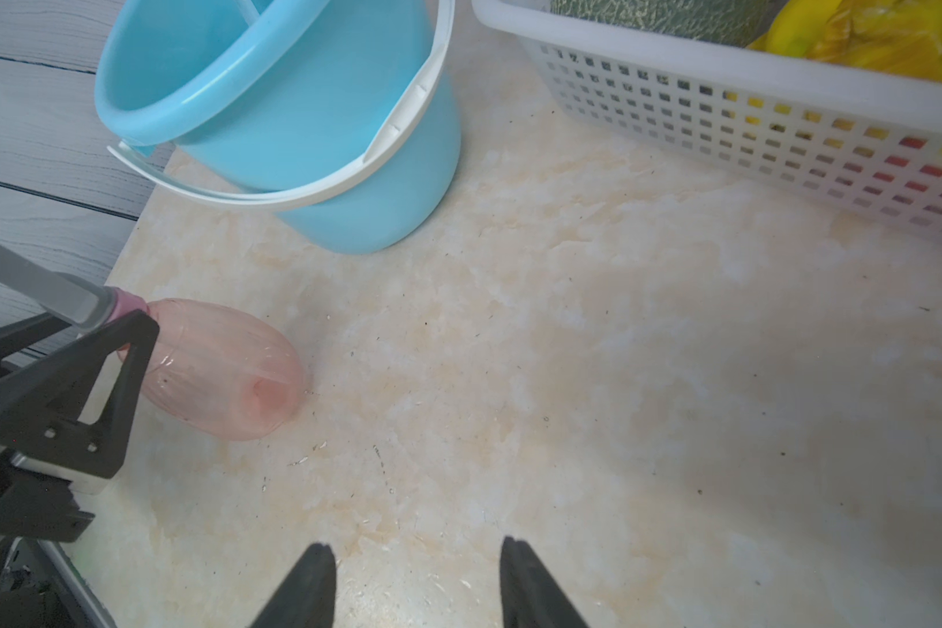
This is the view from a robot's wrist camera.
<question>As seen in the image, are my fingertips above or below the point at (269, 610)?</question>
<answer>above</answer>
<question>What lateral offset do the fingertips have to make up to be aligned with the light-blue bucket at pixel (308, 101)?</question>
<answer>left: 5.6 cm</answer>
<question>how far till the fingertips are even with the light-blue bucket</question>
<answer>approx. 15.2 cm</answer>
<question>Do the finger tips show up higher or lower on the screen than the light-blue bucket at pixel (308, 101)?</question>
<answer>lower</answer>
